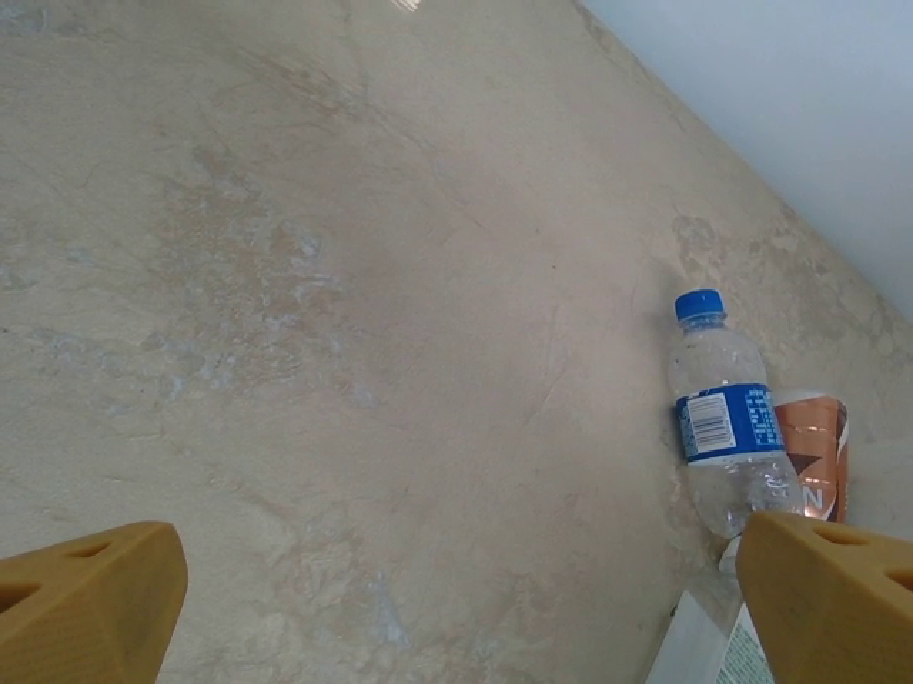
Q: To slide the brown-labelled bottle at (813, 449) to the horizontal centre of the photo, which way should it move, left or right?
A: left
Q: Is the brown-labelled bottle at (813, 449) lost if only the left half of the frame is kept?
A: yes
